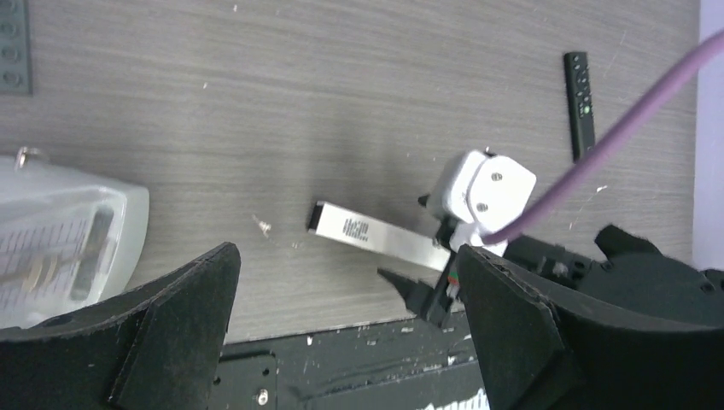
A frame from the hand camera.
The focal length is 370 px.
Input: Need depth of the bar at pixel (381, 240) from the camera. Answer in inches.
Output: 14 inches.
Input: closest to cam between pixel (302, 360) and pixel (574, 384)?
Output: Pixel (574, 384).
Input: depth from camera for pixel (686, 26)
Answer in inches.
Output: 25 inches.
